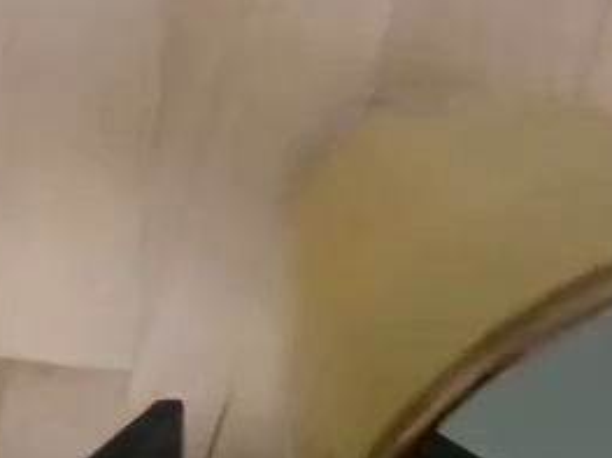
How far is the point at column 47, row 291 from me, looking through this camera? 18.1 centimetres
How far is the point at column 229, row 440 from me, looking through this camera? 20.1 centimetres
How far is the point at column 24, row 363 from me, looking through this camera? 18.6 centimetres
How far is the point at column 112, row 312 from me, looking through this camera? 18.5 centimetres
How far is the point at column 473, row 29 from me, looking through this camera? 17.6 centimetres
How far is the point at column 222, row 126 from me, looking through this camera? 17.5 centimetres
